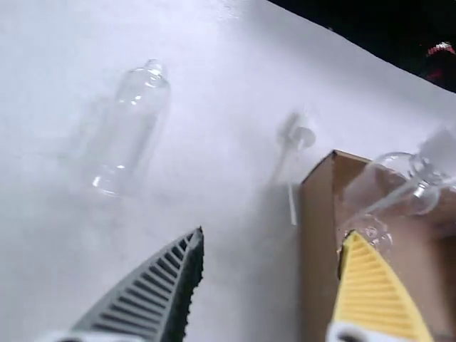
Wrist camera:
Is the bottle @ 129,128 small enough across to fit a 2 cm opening?
No
Could you estimate how far the bottle @ 129,128 is from the camera? Measure in cm.
25.3 cm
Say how far the bottle @ 129,128 is from the cardboard box @ 423,251. Measure in cm.
26.8 cm
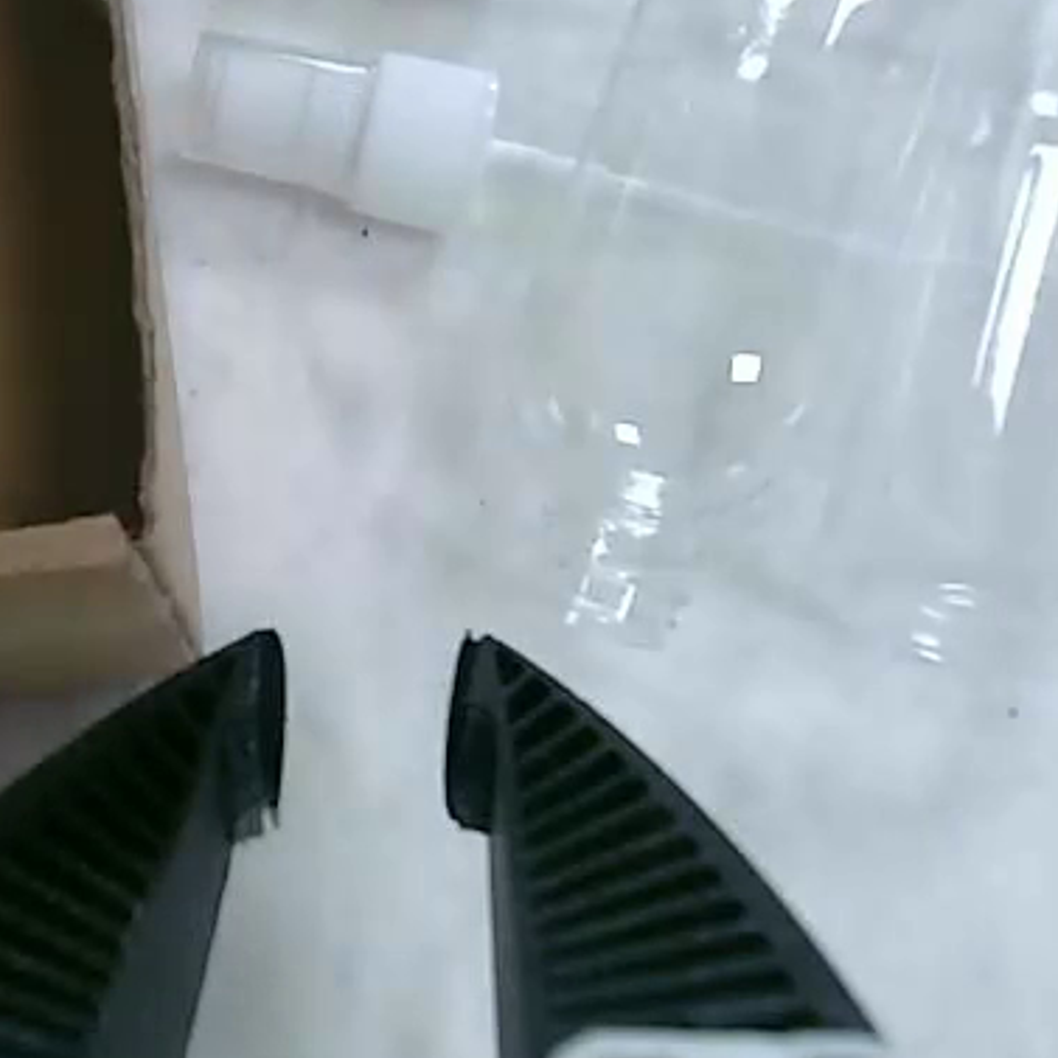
Is the white cap @ 430,124 small enough across to fit a 3.3 cm opening?
Yes
Could you estimate how far the white cap @ 430,124 is from the camera? Measure in cm.
17.4 cm
